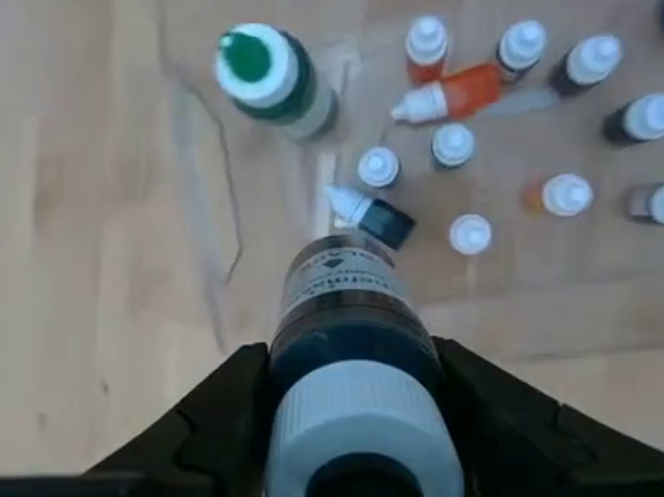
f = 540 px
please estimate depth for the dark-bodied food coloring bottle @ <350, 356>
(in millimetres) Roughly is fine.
about 84 mm
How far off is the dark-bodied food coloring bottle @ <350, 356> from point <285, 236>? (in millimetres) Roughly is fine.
about 218 mm
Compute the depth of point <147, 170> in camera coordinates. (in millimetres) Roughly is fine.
about 307 mm
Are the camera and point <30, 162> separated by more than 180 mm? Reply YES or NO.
YES
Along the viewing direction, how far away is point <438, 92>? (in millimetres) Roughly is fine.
about 268 mm
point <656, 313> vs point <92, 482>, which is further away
point <656, 313>
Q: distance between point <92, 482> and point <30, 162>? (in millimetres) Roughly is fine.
about 337 mm
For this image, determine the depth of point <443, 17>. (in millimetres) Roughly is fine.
about 280 mm
